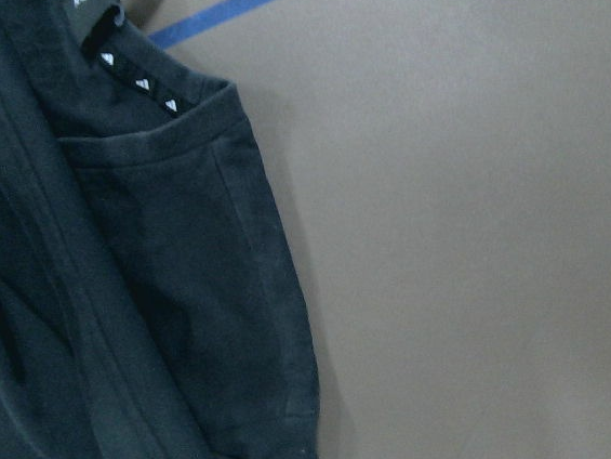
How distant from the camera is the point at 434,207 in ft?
0.69

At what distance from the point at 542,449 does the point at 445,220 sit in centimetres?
9.9

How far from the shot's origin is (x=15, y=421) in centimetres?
21.5

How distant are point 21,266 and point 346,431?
0.17 m

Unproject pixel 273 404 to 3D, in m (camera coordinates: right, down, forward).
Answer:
(-0.014, 0.076, 0.220)

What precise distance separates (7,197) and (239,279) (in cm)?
11.9

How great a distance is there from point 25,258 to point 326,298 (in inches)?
5.81

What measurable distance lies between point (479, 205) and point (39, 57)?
224 mm

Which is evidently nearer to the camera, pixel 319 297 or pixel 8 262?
pixel 319 297

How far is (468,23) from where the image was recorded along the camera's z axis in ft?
0.69

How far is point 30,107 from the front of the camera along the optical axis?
0.24 m

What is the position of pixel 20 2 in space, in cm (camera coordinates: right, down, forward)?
(-14.5, -11.5, 25.2)

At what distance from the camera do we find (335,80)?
8.70 inches

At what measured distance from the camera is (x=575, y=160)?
201 mm

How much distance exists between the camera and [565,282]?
0.20 metres

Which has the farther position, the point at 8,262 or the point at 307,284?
the point at 8,262

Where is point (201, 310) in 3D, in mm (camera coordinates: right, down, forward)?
(-47, 37, 230)

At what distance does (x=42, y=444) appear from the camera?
0.22m

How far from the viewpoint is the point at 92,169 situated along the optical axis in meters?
0.24

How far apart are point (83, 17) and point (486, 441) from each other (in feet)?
0.85
